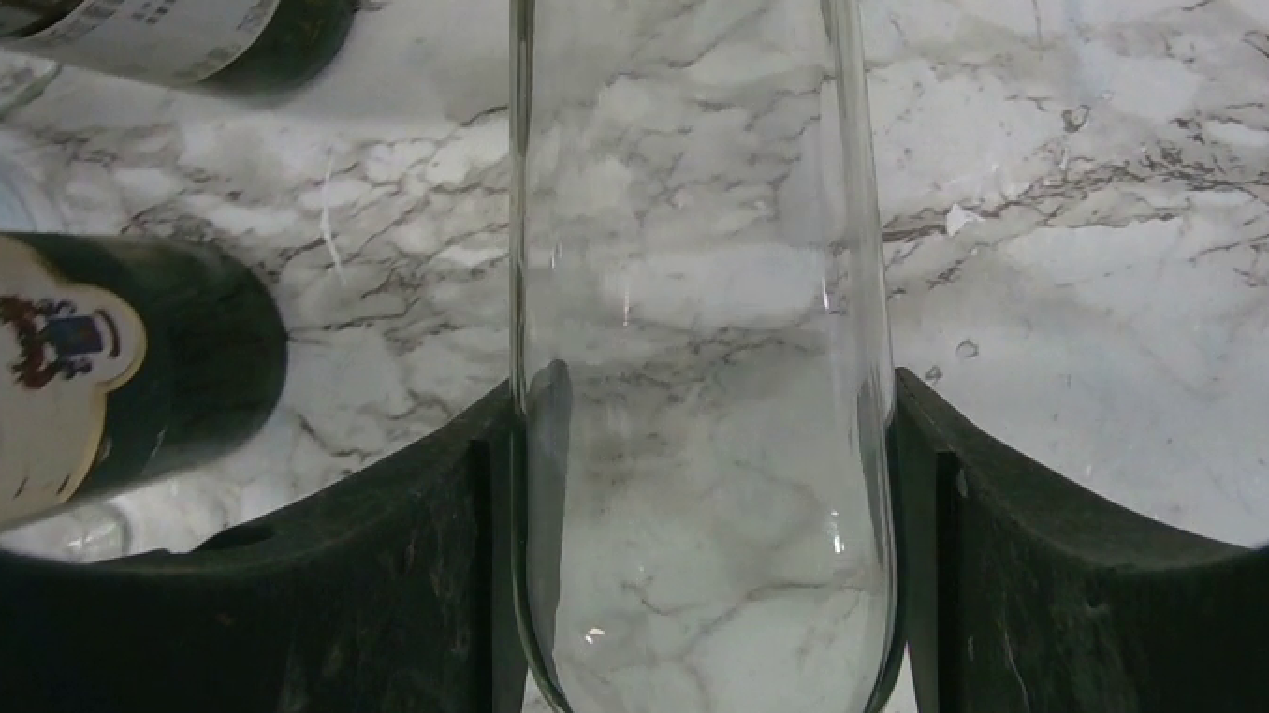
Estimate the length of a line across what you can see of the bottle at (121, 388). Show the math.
Actual span: about 6.6 cm
Endpoints: (121, 238), (121, 489)
Apparent span = 489 - 238 = 251 px
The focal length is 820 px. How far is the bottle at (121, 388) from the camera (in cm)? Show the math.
Distance from the camera = focal length * actual span / apparent span = 820 * 6.6 / 251 = 21.6 cm
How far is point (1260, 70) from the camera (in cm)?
22.2
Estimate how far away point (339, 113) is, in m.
0.254
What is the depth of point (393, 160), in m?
0.252
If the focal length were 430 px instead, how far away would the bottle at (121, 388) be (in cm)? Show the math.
Distance from the camera = focal length * actual span / apparent span = 430 * 6.6 / 251 = 11.3 cm
